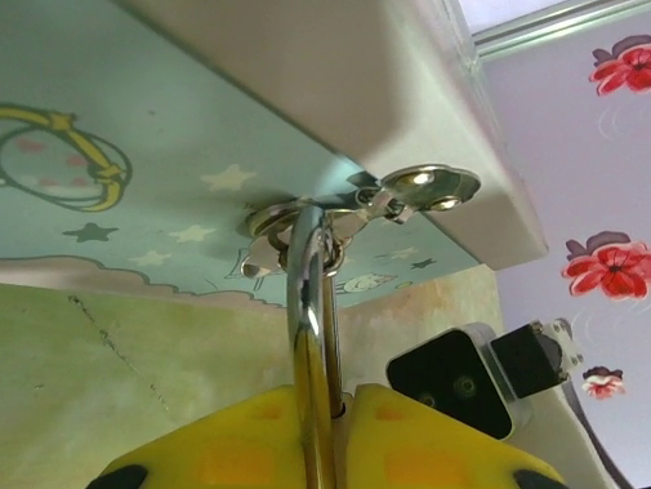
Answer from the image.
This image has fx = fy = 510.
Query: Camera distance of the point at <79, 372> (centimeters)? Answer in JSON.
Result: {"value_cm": 11.0}
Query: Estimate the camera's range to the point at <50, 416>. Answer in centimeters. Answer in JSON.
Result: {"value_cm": 10.3}
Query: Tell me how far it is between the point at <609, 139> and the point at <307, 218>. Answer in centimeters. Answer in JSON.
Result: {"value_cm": 71.6}
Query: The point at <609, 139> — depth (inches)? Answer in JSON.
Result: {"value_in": 26.2}
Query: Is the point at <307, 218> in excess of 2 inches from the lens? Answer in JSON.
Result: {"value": true}
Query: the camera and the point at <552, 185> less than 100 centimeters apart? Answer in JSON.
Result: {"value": true}
